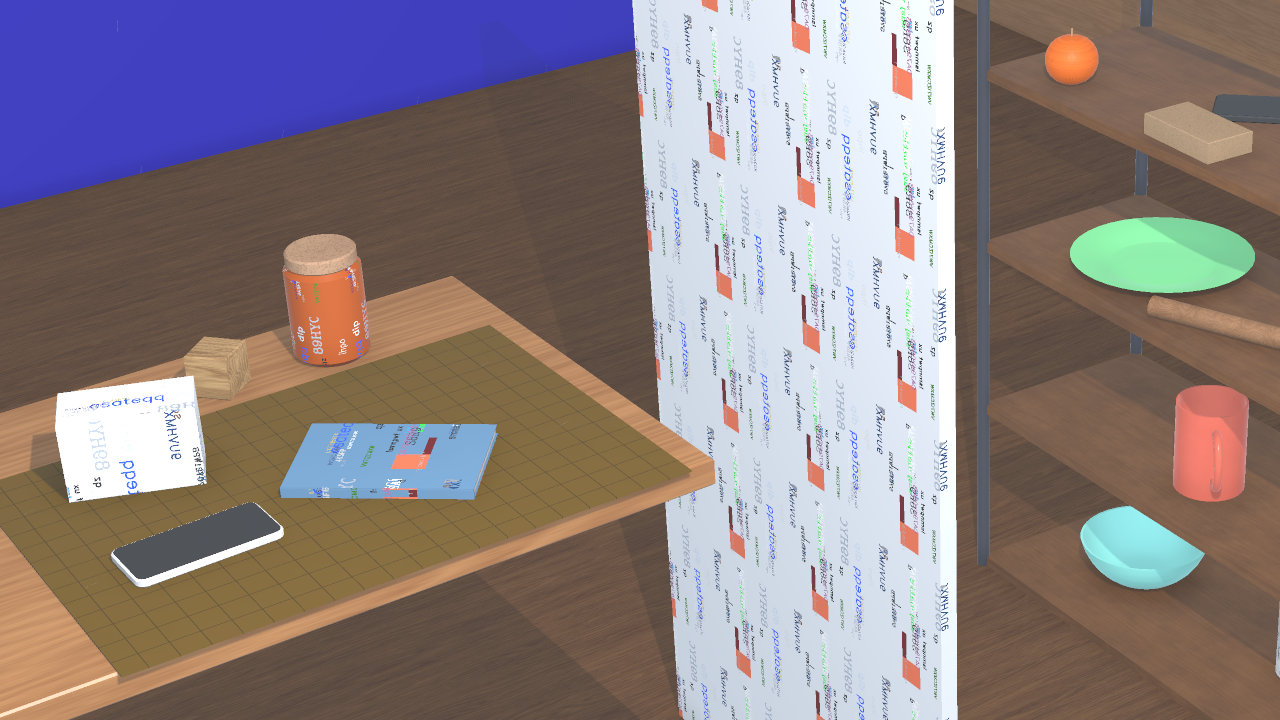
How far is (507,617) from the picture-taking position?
3.352 m

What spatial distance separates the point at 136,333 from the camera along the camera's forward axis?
4.215m

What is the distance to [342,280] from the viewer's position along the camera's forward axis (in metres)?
2.475

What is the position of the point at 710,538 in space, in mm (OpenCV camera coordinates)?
(82, 208, 2912)

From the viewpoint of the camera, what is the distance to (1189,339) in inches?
114.36

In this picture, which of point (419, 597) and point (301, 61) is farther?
point (301, 61)

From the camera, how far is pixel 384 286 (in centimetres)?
432.3

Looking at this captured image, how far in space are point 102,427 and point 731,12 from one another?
76.1 centimetres

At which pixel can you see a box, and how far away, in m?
(130, 439), 2.277 m

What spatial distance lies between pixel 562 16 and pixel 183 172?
2.874ft

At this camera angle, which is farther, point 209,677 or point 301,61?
point 301,61

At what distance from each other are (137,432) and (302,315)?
0.269 m

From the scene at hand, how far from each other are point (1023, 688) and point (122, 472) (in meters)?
1.308

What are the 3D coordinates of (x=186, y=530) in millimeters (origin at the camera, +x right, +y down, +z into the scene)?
(-402, 151, 2221)

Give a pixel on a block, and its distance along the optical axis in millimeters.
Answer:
(218, 367), 2448 millimeters

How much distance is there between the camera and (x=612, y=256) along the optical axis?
4.376m

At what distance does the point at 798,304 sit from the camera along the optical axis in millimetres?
2588

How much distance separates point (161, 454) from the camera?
2.289m

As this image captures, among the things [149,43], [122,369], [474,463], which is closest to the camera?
[474,463]
